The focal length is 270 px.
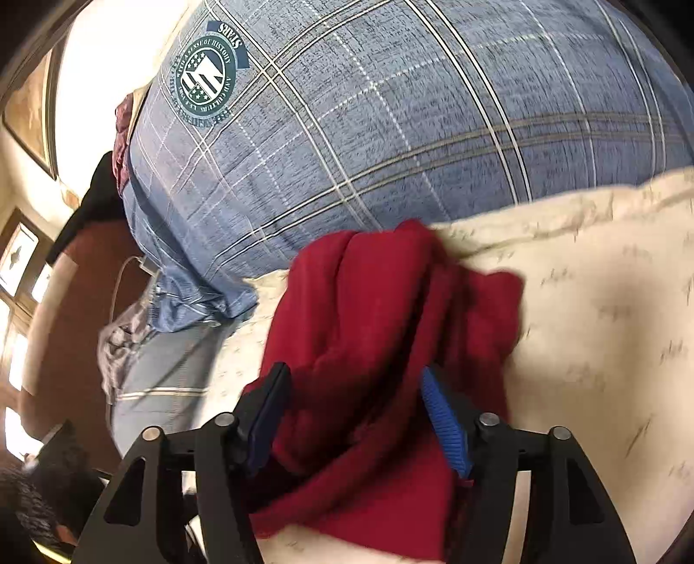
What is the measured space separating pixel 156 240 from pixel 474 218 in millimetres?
588

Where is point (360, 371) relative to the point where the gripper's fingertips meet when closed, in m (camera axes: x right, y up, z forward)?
(0.004, -0.001, 0.000)

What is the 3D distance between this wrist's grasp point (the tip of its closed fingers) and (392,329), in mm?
29

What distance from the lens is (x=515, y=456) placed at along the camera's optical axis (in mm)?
55

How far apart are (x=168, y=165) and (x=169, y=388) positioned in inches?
17.10

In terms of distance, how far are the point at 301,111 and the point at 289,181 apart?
3.19 inches

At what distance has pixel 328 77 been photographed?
17.9 cm

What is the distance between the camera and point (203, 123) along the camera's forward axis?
0.26 metres

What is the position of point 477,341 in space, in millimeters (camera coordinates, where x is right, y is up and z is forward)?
(72, -26, 138)

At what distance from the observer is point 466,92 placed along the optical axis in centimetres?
14.6

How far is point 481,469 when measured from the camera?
0.06 metres

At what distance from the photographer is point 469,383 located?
0.12m

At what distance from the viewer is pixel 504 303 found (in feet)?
0.49

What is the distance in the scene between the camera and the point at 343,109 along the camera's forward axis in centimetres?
19.8

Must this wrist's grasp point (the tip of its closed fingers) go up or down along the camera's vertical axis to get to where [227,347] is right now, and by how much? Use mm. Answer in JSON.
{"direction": "down", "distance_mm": 57}

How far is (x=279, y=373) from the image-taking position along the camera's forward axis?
0.356 feet

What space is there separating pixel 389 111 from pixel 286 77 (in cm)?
11.1

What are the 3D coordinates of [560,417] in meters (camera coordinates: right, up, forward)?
(0.114, -0.067, 0.101)

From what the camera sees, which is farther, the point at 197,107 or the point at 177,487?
the point at 197,107

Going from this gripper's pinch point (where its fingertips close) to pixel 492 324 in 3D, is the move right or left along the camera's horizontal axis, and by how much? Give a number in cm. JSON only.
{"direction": "right", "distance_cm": 8.3}

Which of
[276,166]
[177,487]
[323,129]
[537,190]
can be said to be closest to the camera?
[177,487]

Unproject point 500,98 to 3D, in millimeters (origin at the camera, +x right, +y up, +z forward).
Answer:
(113, 149, 136)

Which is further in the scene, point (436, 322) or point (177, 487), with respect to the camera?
point (436, 322)

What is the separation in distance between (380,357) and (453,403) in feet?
0.17

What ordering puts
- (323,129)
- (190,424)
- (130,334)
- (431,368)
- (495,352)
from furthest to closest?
1. (130,334)
2. (190,424)
3. (323,129)
4. (495,352)
5. (431,368)

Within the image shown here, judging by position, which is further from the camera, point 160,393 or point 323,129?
point 160,393

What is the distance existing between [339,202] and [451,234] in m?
0.12
